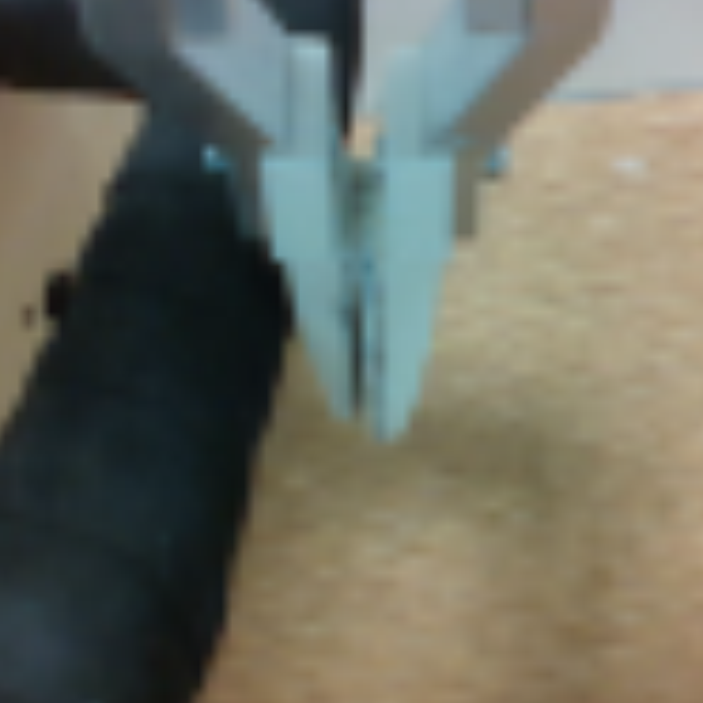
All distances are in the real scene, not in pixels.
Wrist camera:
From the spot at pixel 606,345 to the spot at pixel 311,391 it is 0.087 m.
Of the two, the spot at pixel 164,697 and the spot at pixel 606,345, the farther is the spot at pixel 606,345.
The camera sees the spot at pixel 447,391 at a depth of 0.341 m.
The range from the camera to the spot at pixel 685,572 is 0.288 m.
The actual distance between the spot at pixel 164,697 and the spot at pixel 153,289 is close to 0.097 m.
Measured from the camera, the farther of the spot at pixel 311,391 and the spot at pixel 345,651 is the spot at pixel 311,391.
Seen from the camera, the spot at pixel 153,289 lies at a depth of 0.295 m.
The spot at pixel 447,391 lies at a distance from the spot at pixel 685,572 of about 0.087 m.
